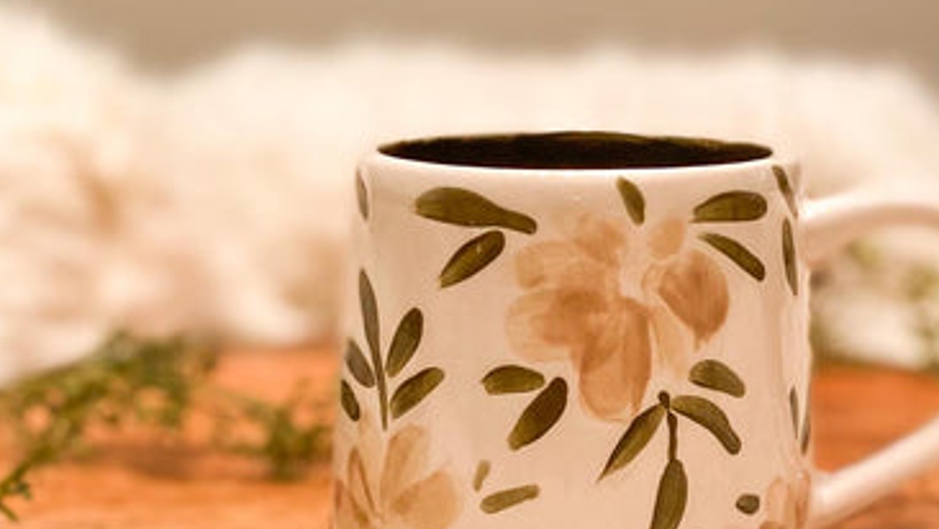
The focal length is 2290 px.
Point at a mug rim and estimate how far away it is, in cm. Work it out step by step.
Pixel: (573, 139)
Edges: (368, 155), (778, 160)
Span in the image = sqrt((778 - 368)^2 + (160 - 155)^2) = 410 px
Physical span: about 7.9 cm
Distance from the camera = focal length * physical span / span in the image = 2290 * 7.9 / 410 = 44.1 cm
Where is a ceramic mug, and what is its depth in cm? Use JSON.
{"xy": [604, 381], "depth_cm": 39.1}
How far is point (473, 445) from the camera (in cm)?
39.2
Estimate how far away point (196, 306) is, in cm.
66.2
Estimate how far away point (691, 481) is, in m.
0.396
